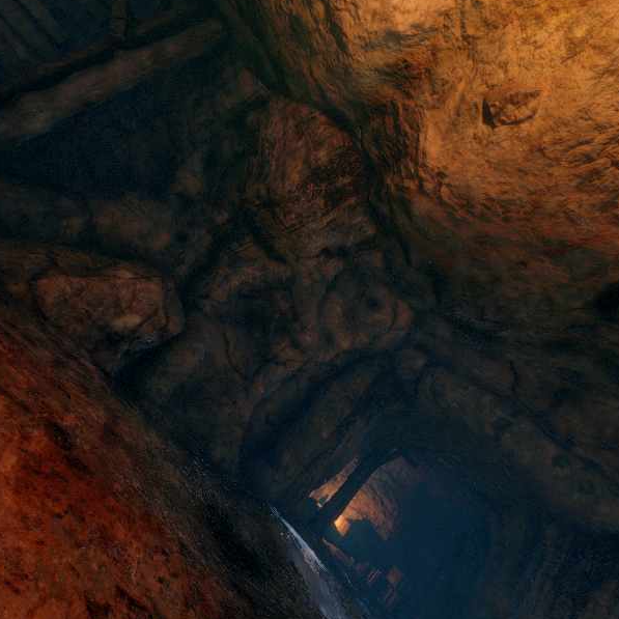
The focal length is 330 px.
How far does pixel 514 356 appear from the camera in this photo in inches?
250

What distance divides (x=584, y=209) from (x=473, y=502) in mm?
11459

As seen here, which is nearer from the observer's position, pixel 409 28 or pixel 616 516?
pixel 409 28

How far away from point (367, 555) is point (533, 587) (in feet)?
27.2

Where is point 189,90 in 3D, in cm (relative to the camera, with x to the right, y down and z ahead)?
(-218, -394, 603)

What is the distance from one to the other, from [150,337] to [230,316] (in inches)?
95.3

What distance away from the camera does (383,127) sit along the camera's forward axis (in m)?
4.65

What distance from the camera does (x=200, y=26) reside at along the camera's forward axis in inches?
196

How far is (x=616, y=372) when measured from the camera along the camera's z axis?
5029mm

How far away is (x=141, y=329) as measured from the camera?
4.15 m

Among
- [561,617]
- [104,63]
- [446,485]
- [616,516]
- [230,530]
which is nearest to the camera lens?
[230,530]

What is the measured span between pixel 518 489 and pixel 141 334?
9.34 meters

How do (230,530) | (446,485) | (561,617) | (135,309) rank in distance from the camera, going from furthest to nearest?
(446,485) → (561,617) → (135,309) → (230,530)

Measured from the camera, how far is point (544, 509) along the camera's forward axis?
775cm

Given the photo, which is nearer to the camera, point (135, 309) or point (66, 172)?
point (135, 309)

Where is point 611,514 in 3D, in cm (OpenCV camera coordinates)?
(583, 398, 646)

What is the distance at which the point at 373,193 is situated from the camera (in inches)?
211

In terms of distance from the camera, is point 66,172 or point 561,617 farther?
point 561,617

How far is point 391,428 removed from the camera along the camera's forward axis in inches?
432

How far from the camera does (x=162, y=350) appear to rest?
4988mm

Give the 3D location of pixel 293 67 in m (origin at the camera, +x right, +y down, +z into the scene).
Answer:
(-0.22, -3.39, 4.74)

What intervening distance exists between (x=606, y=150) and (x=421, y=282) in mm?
3328

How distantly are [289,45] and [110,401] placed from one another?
4867mm
